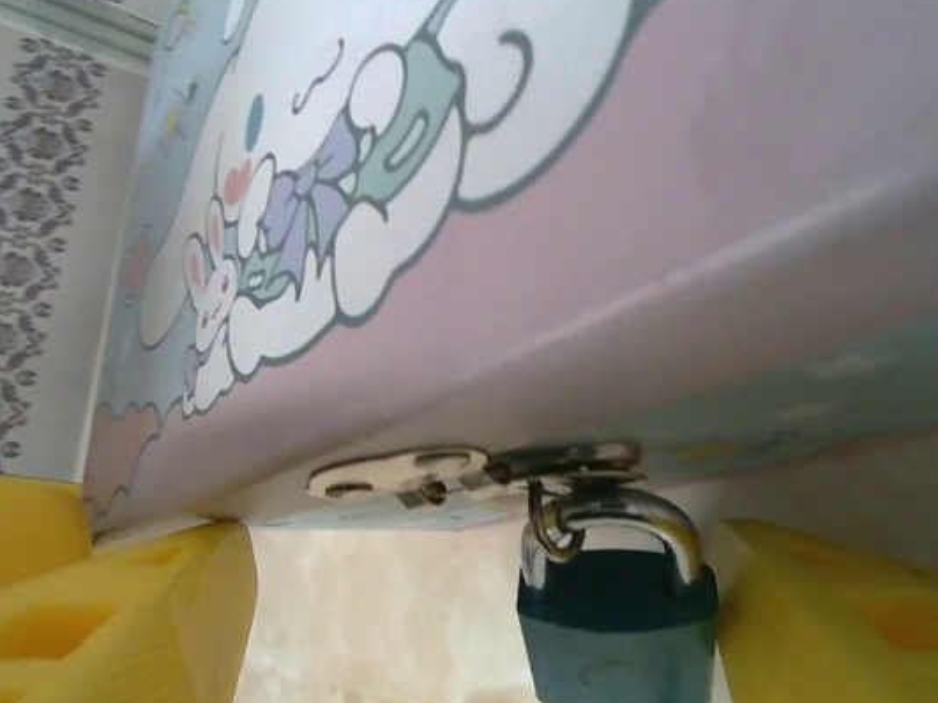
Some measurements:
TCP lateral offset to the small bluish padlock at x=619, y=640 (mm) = right by 16
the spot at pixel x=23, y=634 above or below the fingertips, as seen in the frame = below
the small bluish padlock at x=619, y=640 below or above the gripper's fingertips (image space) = below
